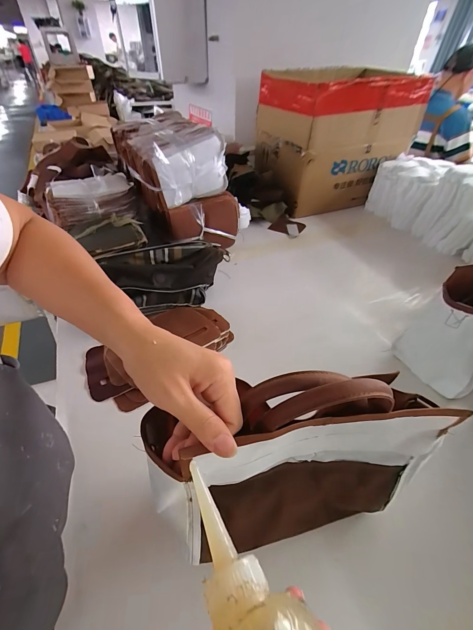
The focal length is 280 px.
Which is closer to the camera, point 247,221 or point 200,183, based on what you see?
point 200,183

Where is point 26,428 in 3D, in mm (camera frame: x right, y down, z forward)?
(-181, 98, 233)

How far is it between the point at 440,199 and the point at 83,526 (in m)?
1.03

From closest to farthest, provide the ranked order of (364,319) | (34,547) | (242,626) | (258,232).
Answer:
(242,626)
(34,547)
(364,319)
(258,232)

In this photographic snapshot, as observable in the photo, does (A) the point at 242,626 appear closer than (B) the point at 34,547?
Yes

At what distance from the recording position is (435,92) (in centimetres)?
144.1

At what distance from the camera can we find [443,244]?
81.2 cm

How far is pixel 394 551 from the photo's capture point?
0.34 m

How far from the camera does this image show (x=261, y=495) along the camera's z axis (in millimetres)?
285

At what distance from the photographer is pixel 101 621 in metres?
0.27

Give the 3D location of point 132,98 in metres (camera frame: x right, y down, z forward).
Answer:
(-0.824, -1.685, 2.270)

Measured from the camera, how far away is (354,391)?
0.621 feet

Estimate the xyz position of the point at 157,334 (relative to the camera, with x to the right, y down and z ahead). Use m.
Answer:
(-0.060, 0.016, 0.212)

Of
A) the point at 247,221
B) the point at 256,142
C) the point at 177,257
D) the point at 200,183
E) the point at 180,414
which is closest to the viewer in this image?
the point at 180,414

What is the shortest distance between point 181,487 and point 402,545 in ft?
0.93

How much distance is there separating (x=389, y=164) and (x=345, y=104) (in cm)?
23.9

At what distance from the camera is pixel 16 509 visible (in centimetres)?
20.0

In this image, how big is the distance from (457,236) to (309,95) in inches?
20.92

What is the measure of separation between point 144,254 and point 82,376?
0.25 meters

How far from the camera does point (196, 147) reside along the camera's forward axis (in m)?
0.65

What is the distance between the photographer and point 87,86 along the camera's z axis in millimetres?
2029

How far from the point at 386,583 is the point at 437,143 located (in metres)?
1.89

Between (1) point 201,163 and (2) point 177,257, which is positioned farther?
(1) point 201,163
